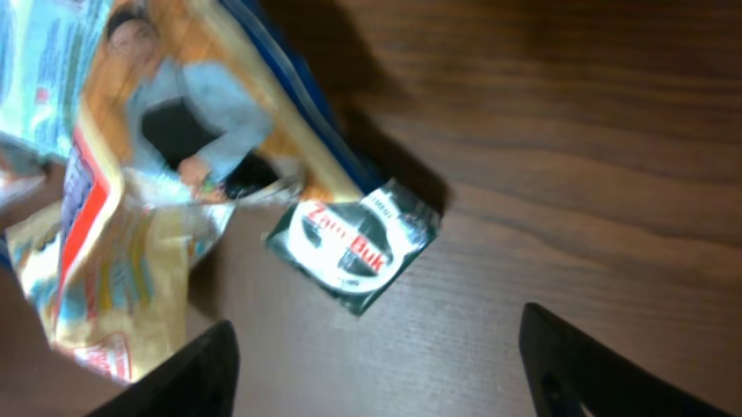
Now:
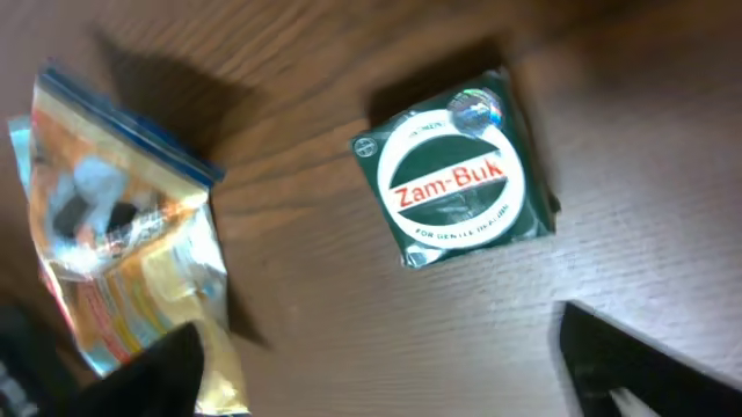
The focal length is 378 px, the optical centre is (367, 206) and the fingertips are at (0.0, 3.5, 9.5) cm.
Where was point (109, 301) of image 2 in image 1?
[118, 232]
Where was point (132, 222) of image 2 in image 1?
[264, 189]
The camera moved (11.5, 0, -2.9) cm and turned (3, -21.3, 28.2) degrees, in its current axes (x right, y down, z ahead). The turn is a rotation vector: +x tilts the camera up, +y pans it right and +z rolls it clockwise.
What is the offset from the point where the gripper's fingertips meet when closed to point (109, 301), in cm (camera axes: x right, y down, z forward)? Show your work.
Same point in image 1: (118, 232)
Lens distortion: small
Corrected for the turn = (118, 232) rotated by (-3, 21.3, -28.2) degrees = (319, 315)
Shift in x = 319 − 109 = 210 px
Pixels from centre = 319 − 367 = -48 px
Depth = (focal length × move right − pixels from centre × move ahead) ÷ shift = (378 × 11.5 − (-48) × (-2.9)) ÷ 210 = (4347 − 139.2) ÷ 210 = 4207.8 ÷ 210 = 20.0 cm
Right of the camera ≈ -13.8 cm
Down from the camera ≈ 5.1 cm
From the fingertips = (right, down, depth) − fingertips = (-13.8, 5.1, 20.0) − (0.0, 3.5, 9.5) = (-13.8, 1.6, 10.5) cm
If I closed now, would that point be between the fingertips? no
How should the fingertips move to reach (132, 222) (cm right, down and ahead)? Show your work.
Same point in image 1: (264, 189)
Lens distortion: small
Corrected for the turn = (264, 189) rotated by (-3, 21.3, -28.2) degrees = (410, 224)
Shift in x = 410 − 132 = 278 px
Pixels from centre = 410 − 367 = 43 px
Depth = (focal length × move right − pixels from centre × move ahead) ÷ shift = (378 × 11.5 − 43 × (-2.9)) ÷ 278 = (4347 − (-124.7)) ÷ 278 = 4471.7 ÷ 278 = 16.1 cm
Right of the camera = (x − centre x) × depth ÷ focal length = (132 − 367) × 16.1 ÷ 378 = -10.0 cm
Down from the camera = (y − centre y) × depth ÷ focal length = (222 − 206) × 16.1 ÷ 378 = 0.7 cm
From the fingertips = (right, down, depth) − fingertips = (-10.0, 0.7, 16.1) − (0.0, 3.5, 9.5) = (-10.0, -2.8, 6.6) cm
If I closed now, would that point be between the fingertips? no
